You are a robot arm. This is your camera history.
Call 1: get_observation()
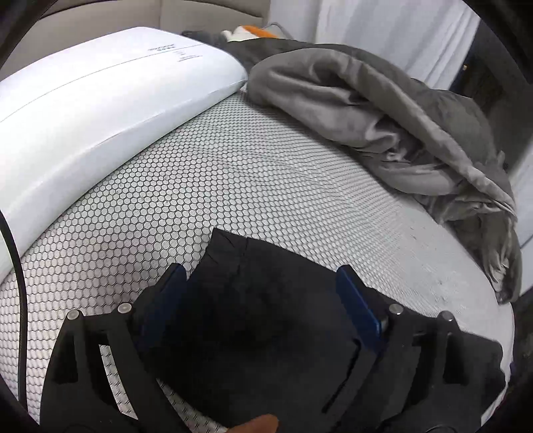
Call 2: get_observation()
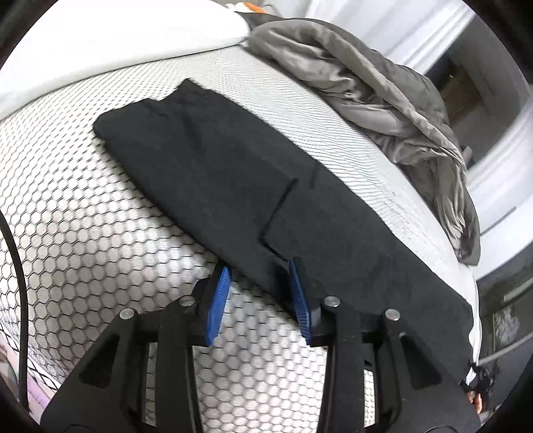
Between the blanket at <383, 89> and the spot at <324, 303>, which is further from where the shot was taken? the blanket at <383, 89>
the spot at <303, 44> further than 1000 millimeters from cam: no
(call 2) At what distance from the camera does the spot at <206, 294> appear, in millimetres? 85 millimeters
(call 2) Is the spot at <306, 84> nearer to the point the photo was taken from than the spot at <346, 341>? no
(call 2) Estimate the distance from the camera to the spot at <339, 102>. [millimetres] 555 millimeters
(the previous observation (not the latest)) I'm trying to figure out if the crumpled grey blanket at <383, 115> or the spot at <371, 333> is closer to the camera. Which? the spot at <371, 333>
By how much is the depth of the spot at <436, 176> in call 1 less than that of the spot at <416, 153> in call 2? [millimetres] 228 millimeters
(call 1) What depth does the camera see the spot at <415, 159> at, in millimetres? 346 millimeters
